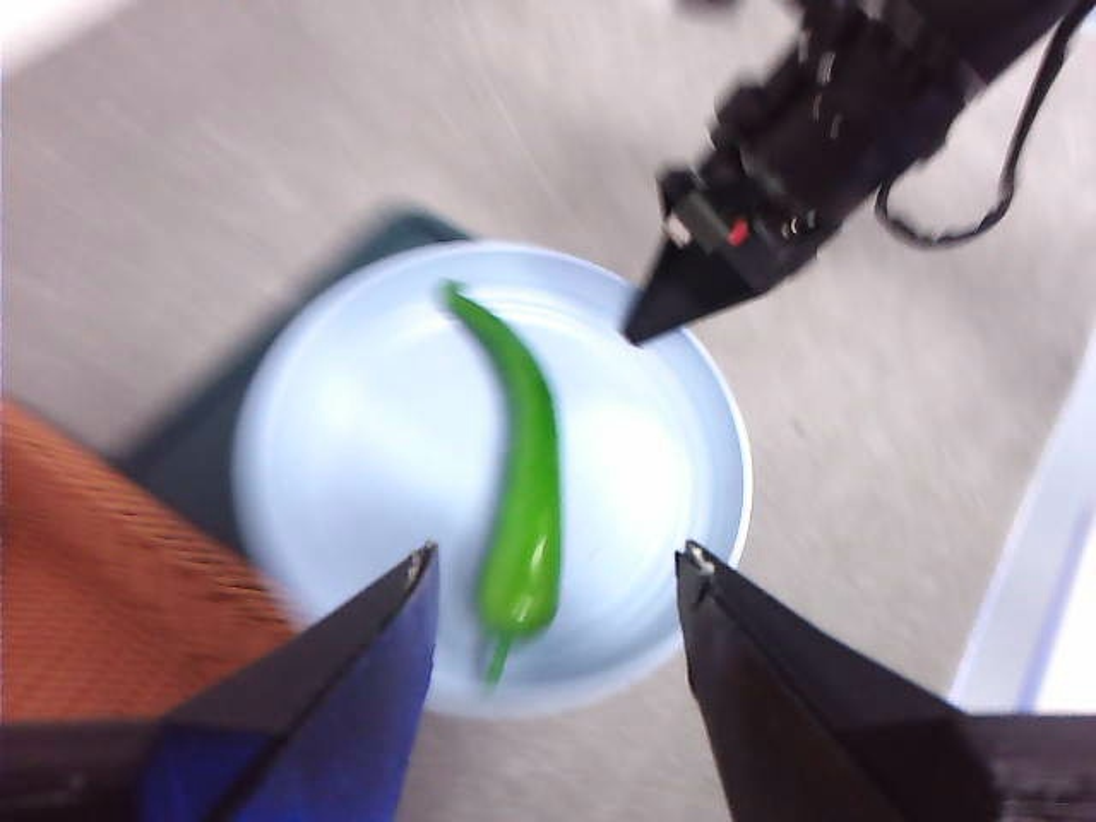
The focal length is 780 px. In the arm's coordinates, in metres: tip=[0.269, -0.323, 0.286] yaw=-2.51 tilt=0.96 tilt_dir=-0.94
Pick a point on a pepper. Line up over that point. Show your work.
Pepper: pixel (521, 497)
Spot straight below the gripper: (562, 808)
Error right in the image ≈ -0.017 m
Error up in the image ≈ 0.107 m
Image right, in the arm's axes = (cos(yaw), sin(yaw)) = (cos(-2.51), sin(-2.51)) = (-0.807, -0.590)
Image up, in the arm's axes = (-sin(yaw), cos(yaw)) = (0.590, -0.807)
Move = error right * image right + error up * image up = -0.017 * (-0.807, -0.590) + 0.107 * (0.590, -0.807) = (0.077, -0.076) m
New position = tip + move = (0.269, -0.323) + (0.077, -0.076) = (0.346, -0.399) m
Distance to move = sqrt(0.077^2 + (-0.076)^2) = 0.108 m
Lined up before moving (within 0.02 m)? 0.108 >= 0.02, so no
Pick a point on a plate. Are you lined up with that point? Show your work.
Plate: pixel (649, 446)
Spot straight below the gripper: (562, 808)
Error right in the image ≈ 0.046 m
Error up in the image ≈ 0.167 m
Image right, in the arm's axes = (cos(yaw), sin(yaw)) = (cos(-2.51), sin(-2.51)) = (-0.807, -0.590)
Image up, in the arm's axes = (-sin(yaw), cos(yaw)) = (0.590, -0.807)
Move = error right * image right + error up * image up = 0.046 * (-0.807, -0.590) + 0.167 * (0.590, -0.807) = (0.061, -0.162) m
New position = tip + move = (0.269, -0.323) + (0.061, -0.162) = (0.330, -0.485) m
Distance to move = sqrt(0.061^2 + (-0.162)^2) = 0.173 m
Lined up (within 0.02 m)? 0.173 >= 0.02, so no
